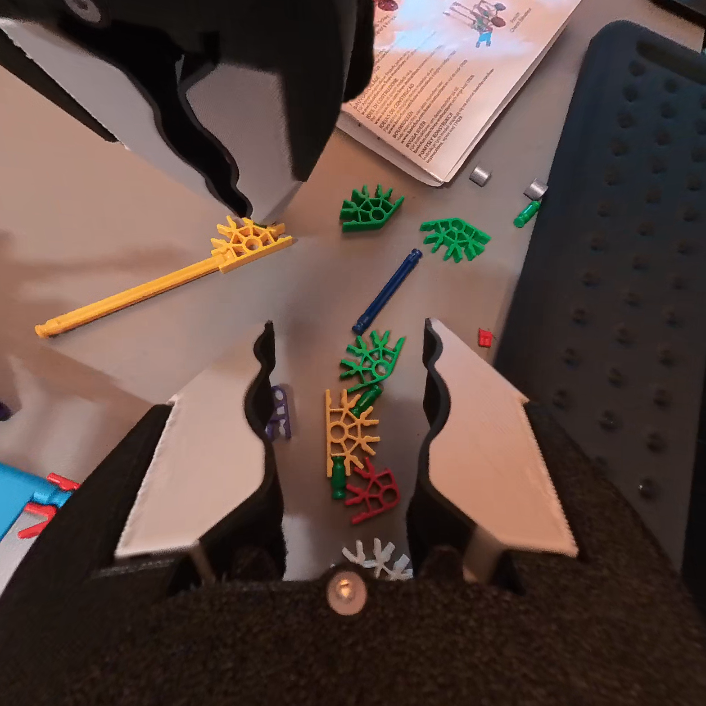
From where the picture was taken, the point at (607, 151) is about 20.2cm away.
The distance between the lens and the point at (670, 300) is 18.2cm.
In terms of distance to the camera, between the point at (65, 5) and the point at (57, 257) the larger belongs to the point at (57, 257).
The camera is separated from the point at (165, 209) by 18.0cm.
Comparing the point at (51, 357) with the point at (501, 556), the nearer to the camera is the point at (501, 556).
